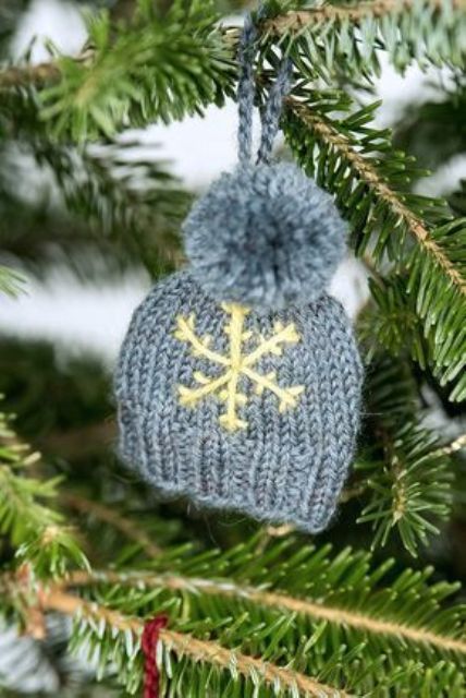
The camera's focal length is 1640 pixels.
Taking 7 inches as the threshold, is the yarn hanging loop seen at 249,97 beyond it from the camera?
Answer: yep
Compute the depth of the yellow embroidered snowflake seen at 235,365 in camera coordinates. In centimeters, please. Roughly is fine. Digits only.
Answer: 44
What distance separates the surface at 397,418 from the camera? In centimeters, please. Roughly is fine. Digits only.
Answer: 52
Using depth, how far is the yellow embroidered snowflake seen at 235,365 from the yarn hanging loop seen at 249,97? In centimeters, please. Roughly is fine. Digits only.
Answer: 7
